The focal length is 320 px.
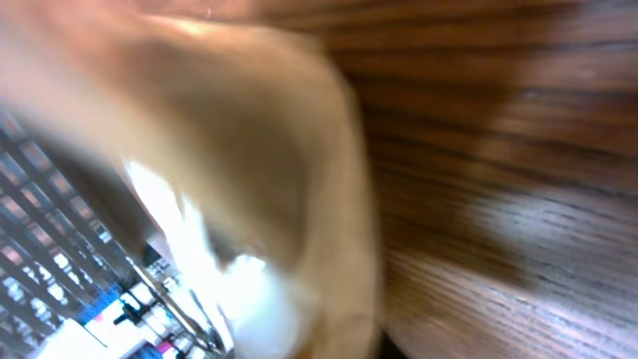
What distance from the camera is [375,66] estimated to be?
63 millimetres

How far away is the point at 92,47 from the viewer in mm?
75

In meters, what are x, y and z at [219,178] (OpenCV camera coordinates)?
(-0.022, 0.000, 0.075)

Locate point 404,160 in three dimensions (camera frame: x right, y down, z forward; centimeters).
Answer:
(1.9, -0.4, 7.1)

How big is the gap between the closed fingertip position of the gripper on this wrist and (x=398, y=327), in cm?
4.1

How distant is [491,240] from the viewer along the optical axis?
0.221ft

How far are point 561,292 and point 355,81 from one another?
0.06 meters

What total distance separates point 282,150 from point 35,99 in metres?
0.06

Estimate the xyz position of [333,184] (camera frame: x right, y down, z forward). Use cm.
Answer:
(0.4, 0.2, 7.5)

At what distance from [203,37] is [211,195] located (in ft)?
0.12

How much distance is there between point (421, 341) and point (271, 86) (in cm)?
9.8

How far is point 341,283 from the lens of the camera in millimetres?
81

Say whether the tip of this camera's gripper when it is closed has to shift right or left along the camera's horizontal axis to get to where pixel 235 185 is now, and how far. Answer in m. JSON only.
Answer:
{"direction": "left", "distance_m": 0.019}

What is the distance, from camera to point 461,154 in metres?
0.06

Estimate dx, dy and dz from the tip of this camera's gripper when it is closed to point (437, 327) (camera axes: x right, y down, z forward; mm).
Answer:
(38, 12, 5)

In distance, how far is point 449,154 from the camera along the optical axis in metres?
0.06

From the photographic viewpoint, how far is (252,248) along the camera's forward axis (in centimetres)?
8.0

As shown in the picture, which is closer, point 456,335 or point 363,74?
point 363,74

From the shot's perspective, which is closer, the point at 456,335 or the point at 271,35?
the point at 271,35

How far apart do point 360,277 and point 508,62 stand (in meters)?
0.06

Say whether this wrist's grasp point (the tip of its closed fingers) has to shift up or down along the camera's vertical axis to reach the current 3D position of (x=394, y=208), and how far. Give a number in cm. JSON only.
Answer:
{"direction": "up", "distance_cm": 2.7}

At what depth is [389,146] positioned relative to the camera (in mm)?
71

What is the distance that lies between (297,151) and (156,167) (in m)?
0.03

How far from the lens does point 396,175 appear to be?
0.245ft
